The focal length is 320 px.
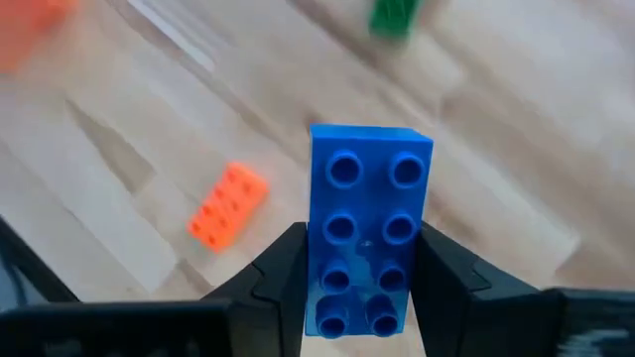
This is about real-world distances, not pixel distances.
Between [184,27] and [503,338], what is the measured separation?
31.3cm

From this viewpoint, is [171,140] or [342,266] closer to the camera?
[342,266]

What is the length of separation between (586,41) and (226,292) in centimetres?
30.1

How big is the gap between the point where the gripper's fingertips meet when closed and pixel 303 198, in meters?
0.15

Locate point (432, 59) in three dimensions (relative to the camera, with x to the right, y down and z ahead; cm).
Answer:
(8.4, -9.3, 24.9)

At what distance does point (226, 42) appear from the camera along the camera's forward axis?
0.27 m

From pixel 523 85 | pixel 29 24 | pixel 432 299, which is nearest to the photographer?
pixel 432 299

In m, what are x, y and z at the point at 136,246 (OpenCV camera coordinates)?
(-0.161, 0.058, 0.276)

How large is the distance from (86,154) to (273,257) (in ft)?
0.95

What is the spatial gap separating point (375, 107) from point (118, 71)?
22.9 centimetres

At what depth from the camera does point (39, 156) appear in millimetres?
292

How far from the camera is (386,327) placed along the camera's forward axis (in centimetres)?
9.9

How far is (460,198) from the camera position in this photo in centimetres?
24.3

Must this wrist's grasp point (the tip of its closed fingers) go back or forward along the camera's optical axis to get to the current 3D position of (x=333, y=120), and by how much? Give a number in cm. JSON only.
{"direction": "forward", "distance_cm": 14.8}

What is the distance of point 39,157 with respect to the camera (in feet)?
0.96

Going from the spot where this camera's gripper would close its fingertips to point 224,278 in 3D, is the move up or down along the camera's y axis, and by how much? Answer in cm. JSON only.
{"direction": "down", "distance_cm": 6.3}

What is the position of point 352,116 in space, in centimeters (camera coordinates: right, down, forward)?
(2.3, -5.0, 25.5)

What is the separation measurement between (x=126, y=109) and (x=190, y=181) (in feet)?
0.29

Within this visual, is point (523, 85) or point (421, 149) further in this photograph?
point (523, 85)

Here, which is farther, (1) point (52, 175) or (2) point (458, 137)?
(1) point (52, 175)

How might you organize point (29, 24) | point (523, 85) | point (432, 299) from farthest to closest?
point (29, 24) > point (523, 85) > point (432, 299)

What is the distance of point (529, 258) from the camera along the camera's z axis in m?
0.24

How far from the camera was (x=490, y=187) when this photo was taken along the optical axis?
241 mm

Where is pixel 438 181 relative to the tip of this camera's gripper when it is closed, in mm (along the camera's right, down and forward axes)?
(77, -17, 136)

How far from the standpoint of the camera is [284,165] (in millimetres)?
261

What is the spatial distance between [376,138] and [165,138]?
245mm

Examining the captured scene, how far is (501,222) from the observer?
23.9 cm
